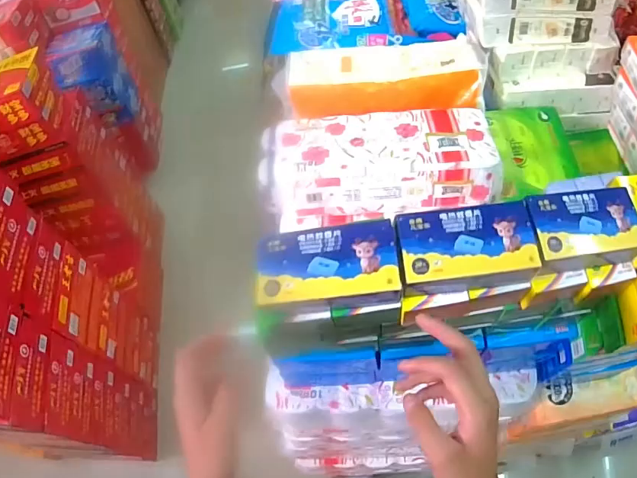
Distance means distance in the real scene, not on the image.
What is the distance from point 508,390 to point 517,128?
2.044 ft

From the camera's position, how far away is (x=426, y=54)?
0.964 m

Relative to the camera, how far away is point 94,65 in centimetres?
165.7

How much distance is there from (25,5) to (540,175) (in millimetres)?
1962

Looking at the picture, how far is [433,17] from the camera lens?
1211mm

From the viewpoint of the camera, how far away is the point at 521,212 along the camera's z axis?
1.396ft

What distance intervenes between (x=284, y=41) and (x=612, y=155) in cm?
98.0

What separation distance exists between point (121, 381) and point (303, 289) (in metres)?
1.223

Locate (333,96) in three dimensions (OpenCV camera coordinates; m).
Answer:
(0.035, -0.296, 0.951)

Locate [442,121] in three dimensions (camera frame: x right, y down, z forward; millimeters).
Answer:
(259, -237, 920)

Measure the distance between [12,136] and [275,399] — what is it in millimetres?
1086

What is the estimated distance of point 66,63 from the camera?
1602 mm

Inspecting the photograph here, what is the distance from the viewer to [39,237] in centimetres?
106.0

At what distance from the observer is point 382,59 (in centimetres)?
96.5

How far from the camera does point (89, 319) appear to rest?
124.8 centimetres

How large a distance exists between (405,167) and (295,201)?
0.221 metres

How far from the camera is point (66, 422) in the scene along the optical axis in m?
1.000

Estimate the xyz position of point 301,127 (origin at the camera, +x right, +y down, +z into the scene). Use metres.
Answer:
(-0.033, -0.230, 0.950)
